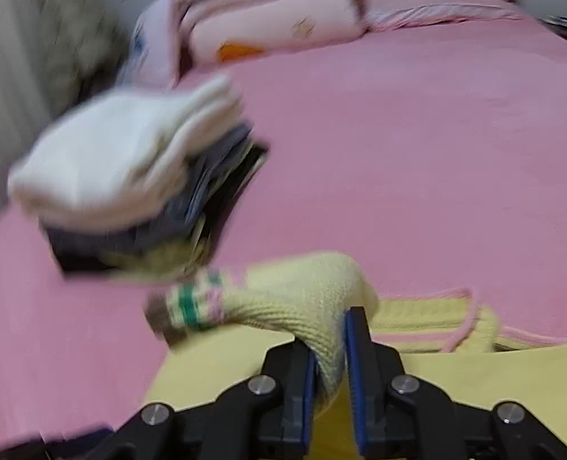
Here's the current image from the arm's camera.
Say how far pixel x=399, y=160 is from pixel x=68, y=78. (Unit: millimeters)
My estimate is 1798mm.
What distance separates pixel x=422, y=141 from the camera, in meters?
The depth is 0.445m.
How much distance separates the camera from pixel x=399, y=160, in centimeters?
42.3cm or so.
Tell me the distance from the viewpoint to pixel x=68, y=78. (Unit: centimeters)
Roughly 144.7cm from the viewpoint.
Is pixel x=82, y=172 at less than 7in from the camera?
No.
